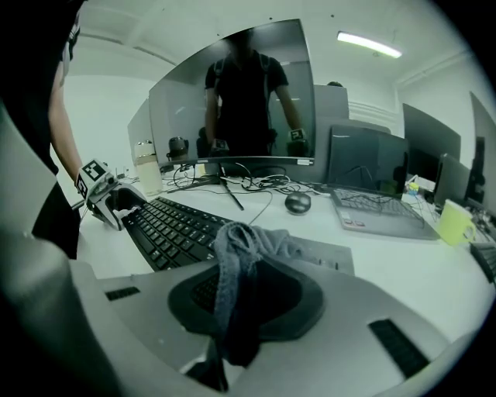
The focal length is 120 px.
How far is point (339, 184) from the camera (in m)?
0.32
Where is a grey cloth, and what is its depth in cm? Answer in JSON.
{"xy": [249, 249], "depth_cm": 9.9}
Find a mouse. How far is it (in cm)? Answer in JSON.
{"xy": [297, 202], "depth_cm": 23.4}
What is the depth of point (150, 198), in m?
0.35
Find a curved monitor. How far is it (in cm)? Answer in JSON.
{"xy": [232, 101], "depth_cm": 22.9}
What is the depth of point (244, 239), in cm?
10.7
